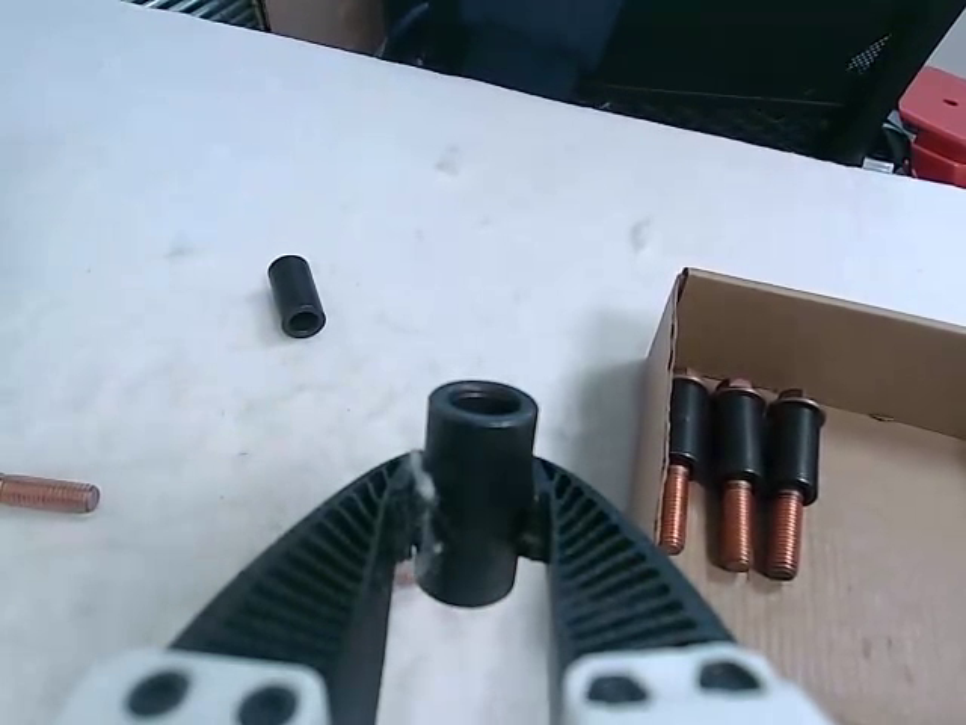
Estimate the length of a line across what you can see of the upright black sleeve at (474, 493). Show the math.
Physical size ≈ 2.2 cm
Endpoints: (417, 499), (534, 488)
Size in the image = √((534 − 417)² + (499 − 488)²) = 118 px
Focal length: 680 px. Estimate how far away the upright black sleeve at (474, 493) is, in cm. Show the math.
Distance from the camera = focal length × physical size ÷ size in the image = 680 × 2.2 ÷ 118 = 12.7 cm
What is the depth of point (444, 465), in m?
0.12
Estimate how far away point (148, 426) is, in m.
0.25
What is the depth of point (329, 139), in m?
0.38
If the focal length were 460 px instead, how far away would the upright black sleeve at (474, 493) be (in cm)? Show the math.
Distance from the camera = focal length × physical size ÷ size in the image = 460 × 2.2 ÷ 118 = 8.6 cm
